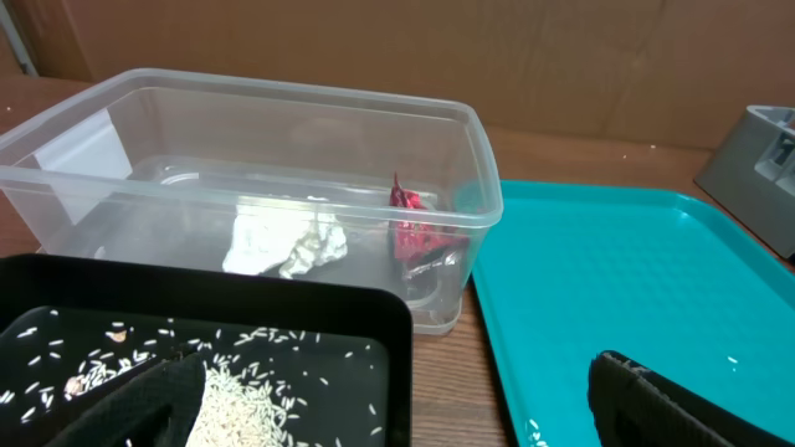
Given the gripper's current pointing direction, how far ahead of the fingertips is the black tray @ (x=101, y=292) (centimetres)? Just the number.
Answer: 14.8
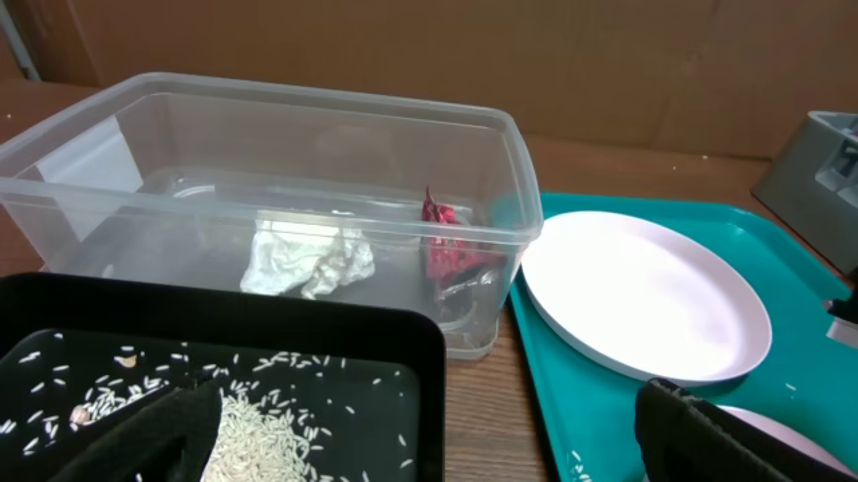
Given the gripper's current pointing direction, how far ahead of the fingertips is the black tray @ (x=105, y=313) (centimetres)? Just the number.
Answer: 14.9
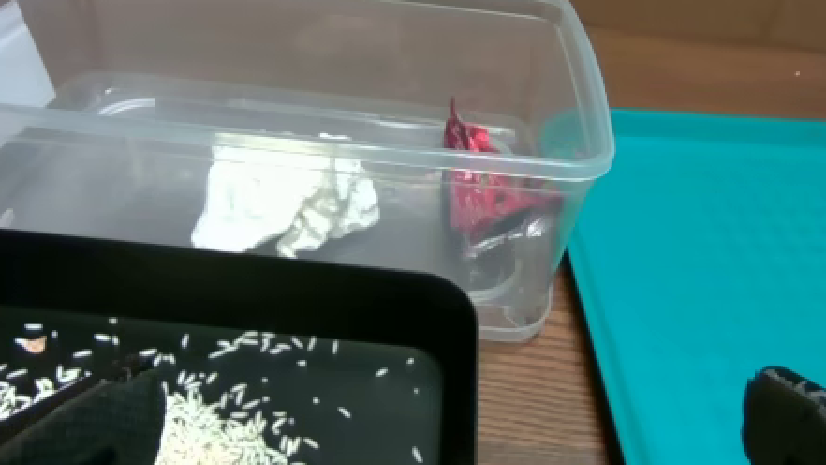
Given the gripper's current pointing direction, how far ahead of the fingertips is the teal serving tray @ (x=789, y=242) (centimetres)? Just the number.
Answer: 24.5
